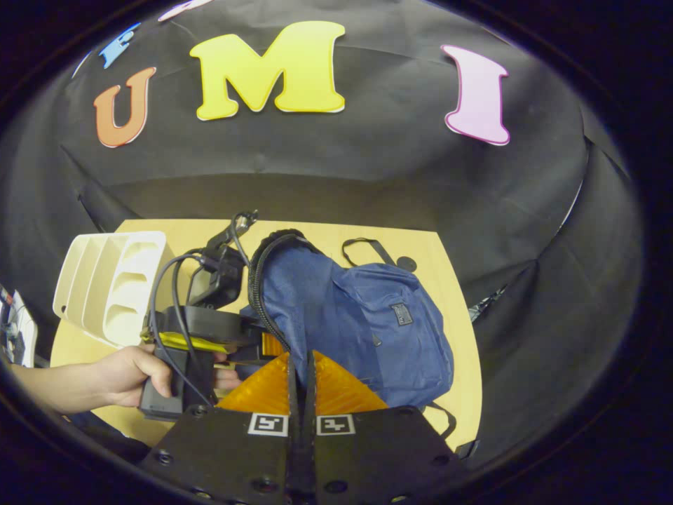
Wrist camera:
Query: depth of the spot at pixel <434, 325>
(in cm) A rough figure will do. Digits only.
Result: 35
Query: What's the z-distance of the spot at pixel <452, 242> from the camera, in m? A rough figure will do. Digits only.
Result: 0.62
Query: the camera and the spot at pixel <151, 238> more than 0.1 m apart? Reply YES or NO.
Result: YES
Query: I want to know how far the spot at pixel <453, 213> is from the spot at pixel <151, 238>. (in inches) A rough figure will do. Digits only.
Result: 27
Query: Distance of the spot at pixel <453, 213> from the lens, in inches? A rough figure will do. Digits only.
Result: 21
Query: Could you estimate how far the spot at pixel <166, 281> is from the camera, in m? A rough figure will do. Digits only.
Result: 0.29
